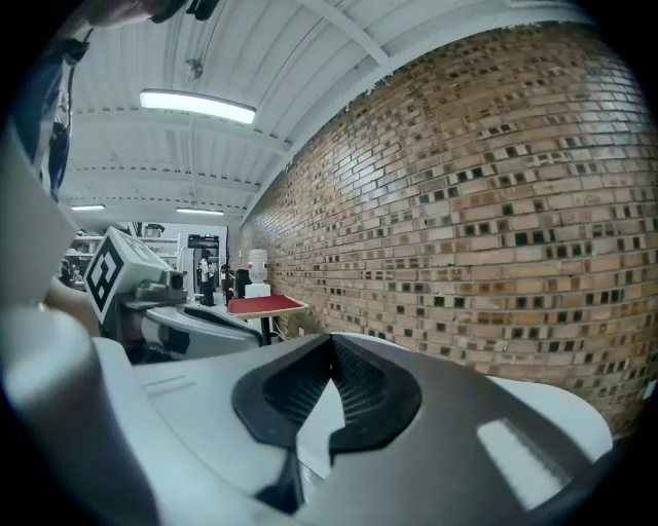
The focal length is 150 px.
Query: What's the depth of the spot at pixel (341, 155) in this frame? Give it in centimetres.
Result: roughly 107.6 centimetres
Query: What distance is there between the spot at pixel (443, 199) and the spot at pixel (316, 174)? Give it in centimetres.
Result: roughly 112.2 centimetres
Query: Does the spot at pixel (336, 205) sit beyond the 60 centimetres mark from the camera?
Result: yes
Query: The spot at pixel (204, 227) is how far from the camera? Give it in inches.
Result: roughly 155.7 inches
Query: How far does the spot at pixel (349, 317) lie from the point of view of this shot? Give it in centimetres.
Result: roughly 101.9 centimetres
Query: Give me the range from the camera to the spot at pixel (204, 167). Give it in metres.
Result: roughly 2.155 metres
